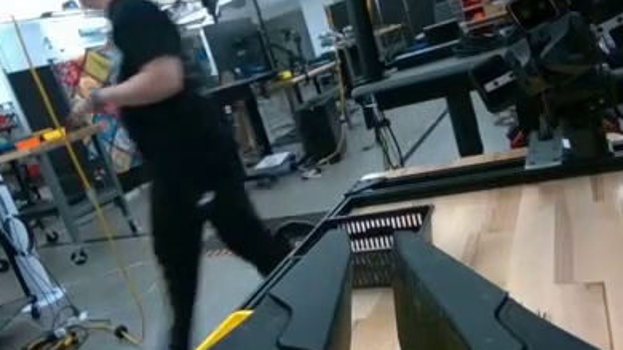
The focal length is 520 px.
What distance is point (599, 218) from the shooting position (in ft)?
1.886

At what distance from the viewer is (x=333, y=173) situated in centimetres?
444.5

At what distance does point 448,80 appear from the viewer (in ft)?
3.602

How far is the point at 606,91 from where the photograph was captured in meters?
0.654

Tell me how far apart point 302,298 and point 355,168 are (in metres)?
4.277

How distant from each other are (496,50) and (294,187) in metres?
3.313

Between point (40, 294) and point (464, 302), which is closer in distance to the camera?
point (464, 302)

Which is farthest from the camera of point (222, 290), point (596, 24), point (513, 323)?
point (222, 290)

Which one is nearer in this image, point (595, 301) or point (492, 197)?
point (595, 301)

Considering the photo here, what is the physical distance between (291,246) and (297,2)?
4.952 meters

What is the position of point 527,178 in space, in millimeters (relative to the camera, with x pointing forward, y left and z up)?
(735, -312, -4)

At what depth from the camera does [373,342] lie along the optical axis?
0.488 meters

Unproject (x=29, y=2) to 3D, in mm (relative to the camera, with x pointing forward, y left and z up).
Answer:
(5204, 2836, 1738)

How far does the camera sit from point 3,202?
3083 millimetres

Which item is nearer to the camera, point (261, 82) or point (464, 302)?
point (464, 302)

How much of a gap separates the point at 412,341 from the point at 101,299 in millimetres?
3571

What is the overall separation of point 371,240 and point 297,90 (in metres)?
4.669

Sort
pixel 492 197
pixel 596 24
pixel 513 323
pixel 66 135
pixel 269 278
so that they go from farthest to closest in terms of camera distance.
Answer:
pixel 66 135
pixel 492 197
pixel 269 278
pixel 596 24
pixel 513 323

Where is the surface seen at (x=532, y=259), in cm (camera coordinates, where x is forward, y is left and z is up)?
(53.5, -23.1, -8.8)

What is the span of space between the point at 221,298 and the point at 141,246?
5.204ft

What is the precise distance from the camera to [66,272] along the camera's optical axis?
406.9 centimetres

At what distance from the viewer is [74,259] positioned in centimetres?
426.6

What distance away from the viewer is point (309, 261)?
8.9cm
